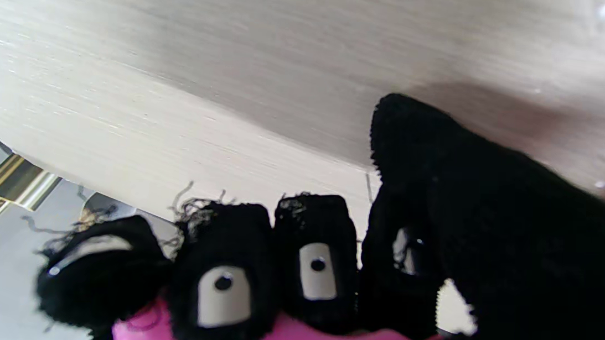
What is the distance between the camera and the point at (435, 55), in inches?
approx. 2.9 in
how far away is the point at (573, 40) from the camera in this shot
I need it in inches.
approx. 2.4 in
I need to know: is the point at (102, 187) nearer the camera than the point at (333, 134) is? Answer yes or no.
no
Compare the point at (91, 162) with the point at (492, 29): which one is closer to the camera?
the point at (492, 29)
